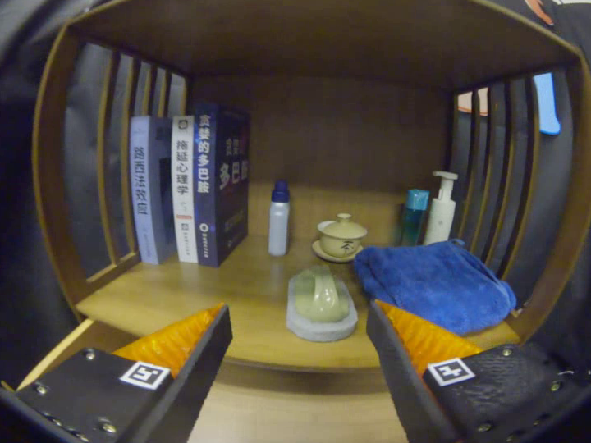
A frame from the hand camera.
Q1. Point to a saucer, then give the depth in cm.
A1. [328, 258], 42.8 cm

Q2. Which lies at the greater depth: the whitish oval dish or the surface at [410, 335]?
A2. whitish oval dish

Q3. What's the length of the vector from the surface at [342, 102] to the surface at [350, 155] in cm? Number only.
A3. 11.9

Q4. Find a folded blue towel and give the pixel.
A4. [435, 283]

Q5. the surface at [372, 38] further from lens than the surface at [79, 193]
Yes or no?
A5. No.

